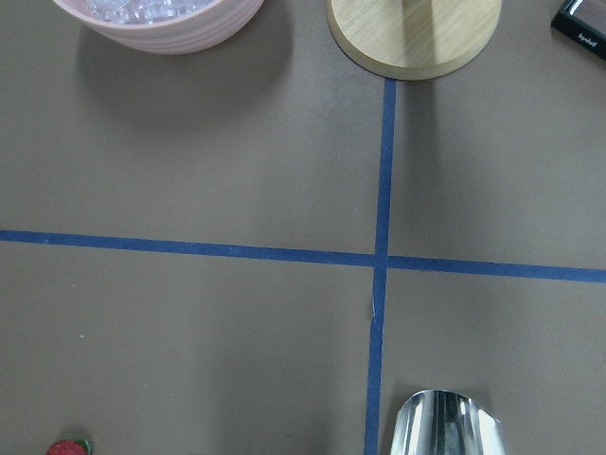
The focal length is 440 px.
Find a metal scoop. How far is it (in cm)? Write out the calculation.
Pixel: (440, 422)
Opposite edges: (396, 422), (499, 422)
Apparent size = 499 − 396 = 103 px
True size ≈ 7.4 cm
Distance = focal length × true size / apparent size = 440 × 7.4 / 103 = 31.6 cm
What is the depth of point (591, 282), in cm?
33.5
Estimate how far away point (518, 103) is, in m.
0.365
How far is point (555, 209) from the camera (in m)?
0.347
